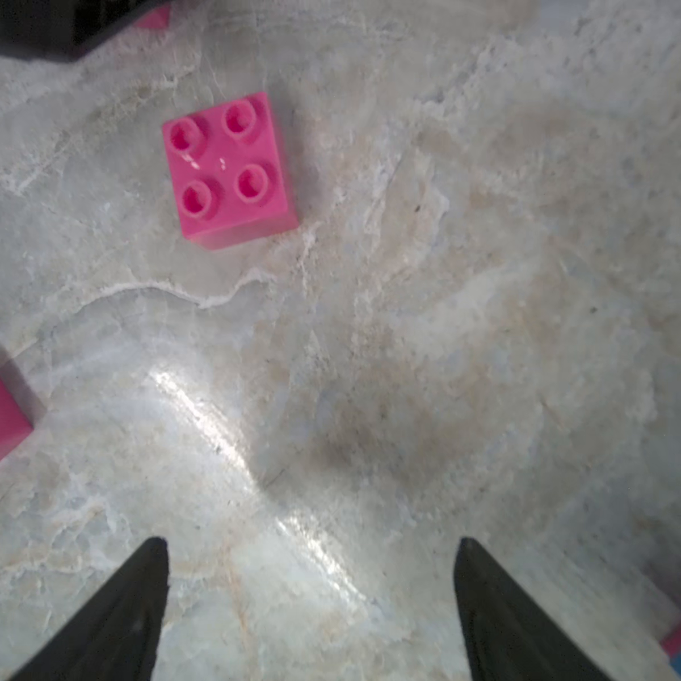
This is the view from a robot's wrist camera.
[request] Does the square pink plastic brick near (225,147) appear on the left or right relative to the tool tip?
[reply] Pretty sure it's left.
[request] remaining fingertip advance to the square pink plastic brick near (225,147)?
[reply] Still 5.5cm.
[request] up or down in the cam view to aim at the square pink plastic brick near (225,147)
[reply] Shift up, then it points at the square pink plastic brick near (225,147).
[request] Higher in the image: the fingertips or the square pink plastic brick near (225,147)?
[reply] The square pink plastic brick near (225,147) is higher in the image.
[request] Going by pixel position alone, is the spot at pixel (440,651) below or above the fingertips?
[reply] The spot at pixel (440,651) appears below the fingertips in the image.
